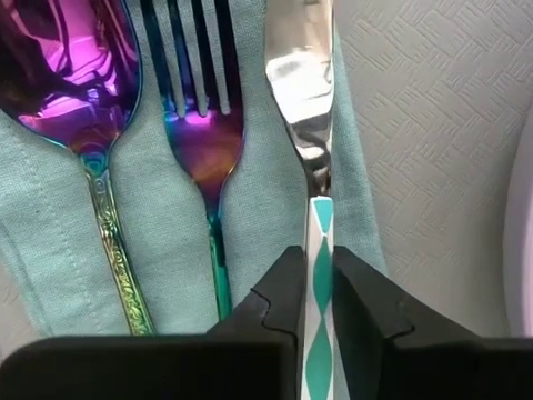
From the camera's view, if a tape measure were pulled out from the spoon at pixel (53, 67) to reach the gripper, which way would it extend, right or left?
Right
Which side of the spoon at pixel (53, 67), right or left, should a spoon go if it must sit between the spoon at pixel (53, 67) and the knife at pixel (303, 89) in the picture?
Right
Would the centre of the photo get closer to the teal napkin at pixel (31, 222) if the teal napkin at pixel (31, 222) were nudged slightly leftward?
No
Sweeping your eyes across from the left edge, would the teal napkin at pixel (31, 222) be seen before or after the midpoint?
Before
